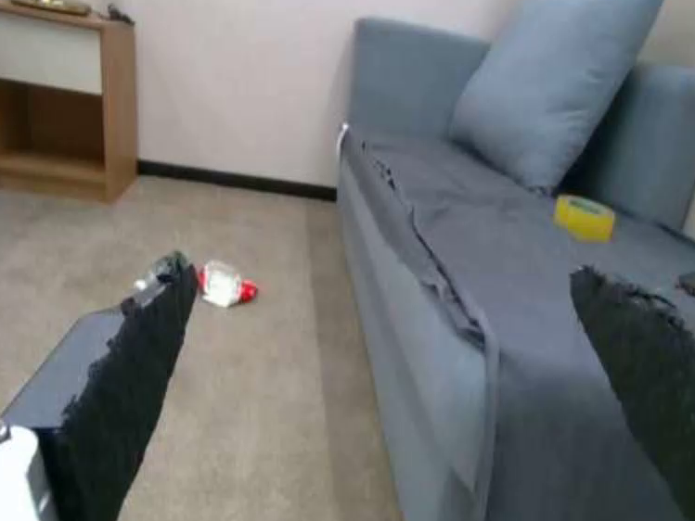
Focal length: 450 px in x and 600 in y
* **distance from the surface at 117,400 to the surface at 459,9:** 78.3 inches
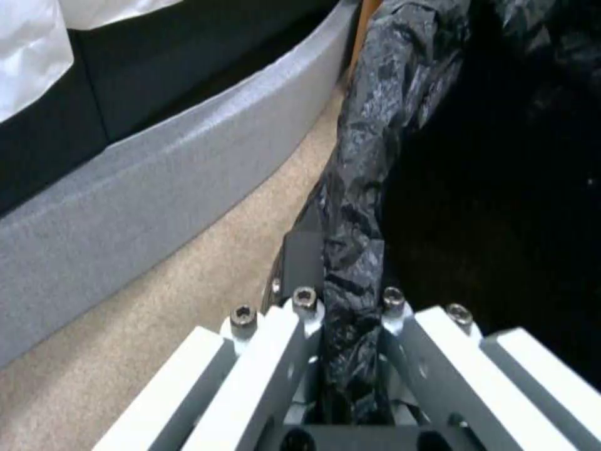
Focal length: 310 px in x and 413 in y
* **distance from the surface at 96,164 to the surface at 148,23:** 6.2 inches
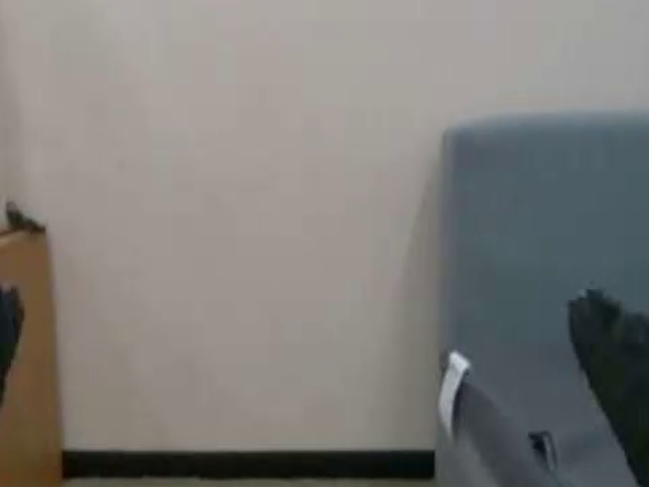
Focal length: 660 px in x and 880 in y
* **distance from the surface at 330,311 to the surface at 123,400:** 18.9 inches
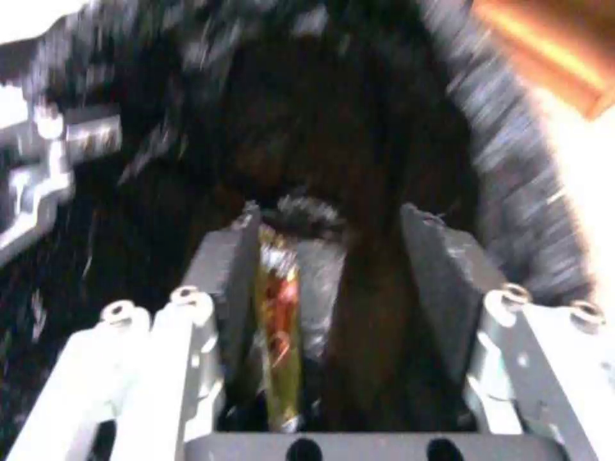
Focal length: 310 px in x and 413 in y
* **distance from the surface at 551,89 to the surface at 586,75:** 2.3 inches
